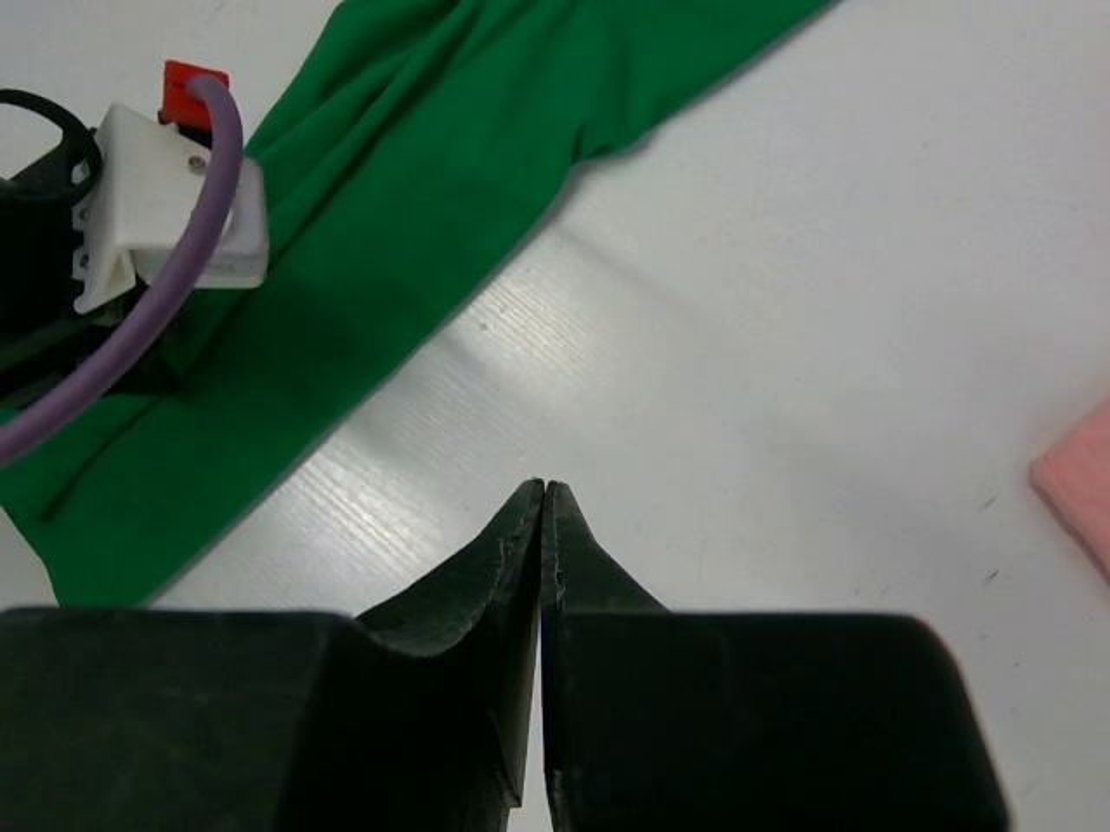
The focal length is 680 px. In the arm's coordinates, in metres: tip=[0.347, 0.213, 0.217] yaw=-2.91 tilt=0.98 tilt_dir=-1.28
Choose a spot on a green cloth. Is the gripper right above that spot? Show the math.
Green cloth: pixel (434, 122)
Where the gripper would land: (596, 488)
Error right in the picture ≈ -0.085 m
Error up in the picture ≈ 0.193 m
Picture right, in the arm's axes = (cos(yaw), sin(yaw)) = (cos(-2.91), sin(-2.91)) = (-0.973, -0.230)
Picture up, in the arm's axes = (-sin(yaw), cos(yaw)) = (0.230, -0.973)
Move = error right × picture right + error up × picture up = -0.085 × (-0.973, -0.230) + 0.193 × (0.230, -0.973) = (0.127, -0.168) m
New position = tip + move = (0.347, 0.213) + (0.127, -0.168) = (0.474, 0.045) m
Distance to move = √(0.127² + (-0.168)²) = 0.211 m
Lined up (within 0.02 m)? 0.211 ≥ 0.02, so no
